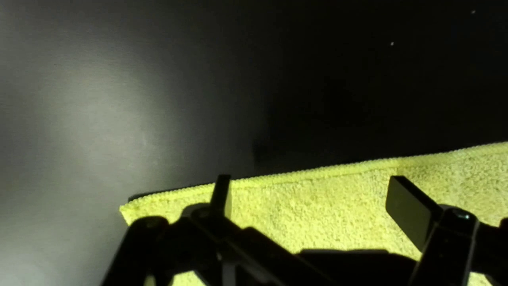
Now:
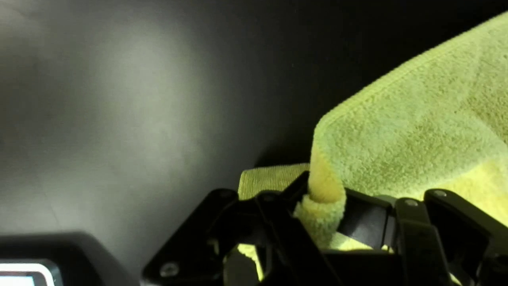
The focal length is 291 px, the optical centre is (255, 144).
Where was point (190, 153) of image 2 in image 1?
[25, 269]
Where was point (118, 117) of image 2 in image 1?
out of view
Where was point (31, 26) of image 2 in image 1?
out of view
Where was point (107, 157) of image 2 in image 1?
out of view
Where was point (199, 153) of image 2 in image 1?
[36, 269]
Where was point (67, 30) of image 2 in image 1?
out of view
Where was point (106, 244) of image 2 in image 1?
out of view
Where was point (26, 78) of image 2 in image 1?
out of view
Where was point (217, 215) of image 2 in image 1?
on the gripper
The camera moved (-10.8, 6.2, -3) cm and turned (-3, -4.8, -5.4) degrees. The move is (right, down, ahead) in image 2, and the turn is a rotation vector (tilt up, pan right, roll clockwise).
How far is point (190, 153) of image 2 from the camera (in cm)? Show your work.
In image 1: (25, 269)
Lens distortion: small
With the camera's turn undone = (25, 269) rotated by (3, 4.8, 5.4) degrees = (57, 225)
Shift in x = 57 - 190 = -133 px
Pixels from centre = 57 - 255 = -198 px
Depth = (focal length * move right - pixels from centre * move ahead) / shift = (291 * (-10.8) - (-198) * (-3)) / (-133) = (-3142.8 - 594) / (-133) = -3736.8 / (-133) = 28.1 cm
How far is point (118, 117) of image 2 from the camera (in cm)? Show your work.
In image 1: out of view, so can't triangulate
Depth ~ 28.0 cm
